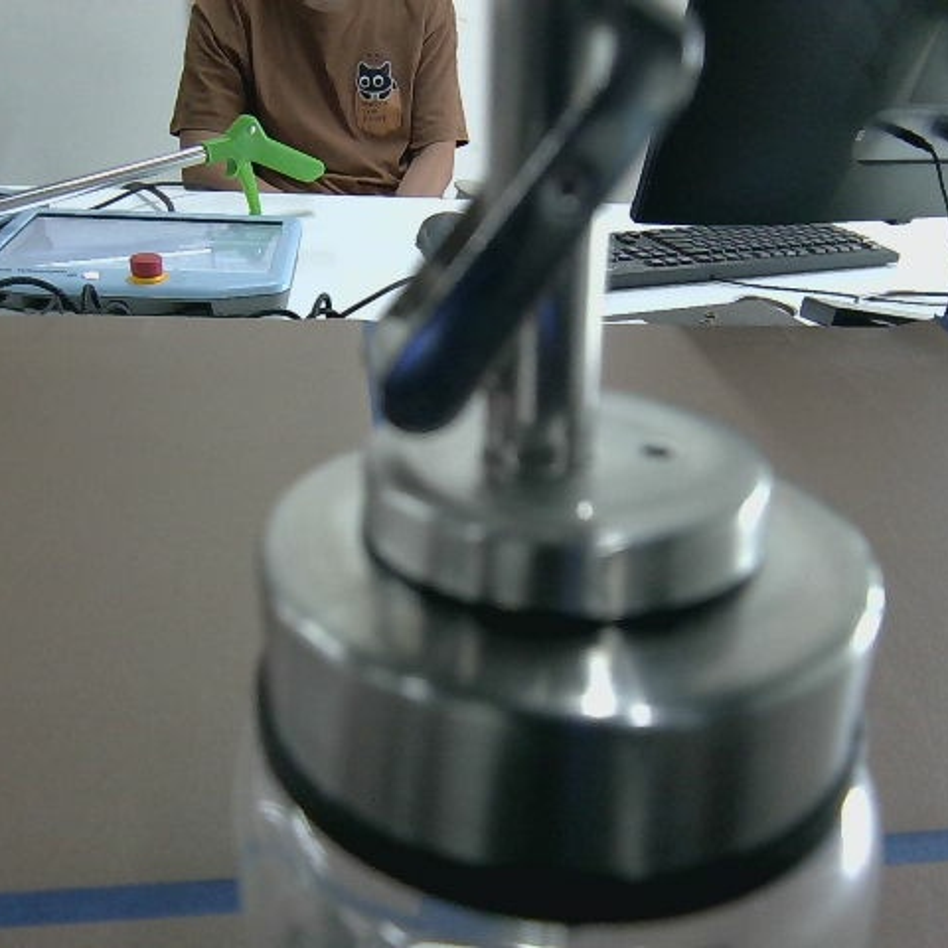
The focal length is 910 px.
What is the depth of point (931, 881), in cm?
26.1
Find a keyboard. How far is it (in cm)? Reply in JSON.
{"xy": [757, 251], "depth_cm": 105.7}
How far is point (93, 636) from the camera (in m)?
0.324
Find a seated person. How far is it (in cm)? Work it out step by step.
Pixel: (324, 81)
Opposite edges: (176, 98), (461, 98)
Size in pixels = 461 - 176 = 285 px
Physical size ≈ 48.6 cm
Depth = focal length * physical size / size in pixels = 910 * 48.6 / 285 = 155.2 cm
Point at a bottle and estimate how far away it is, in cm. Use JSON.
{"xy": [561, 729], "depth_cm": 14.6}
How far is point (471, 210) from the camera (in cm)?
14.7
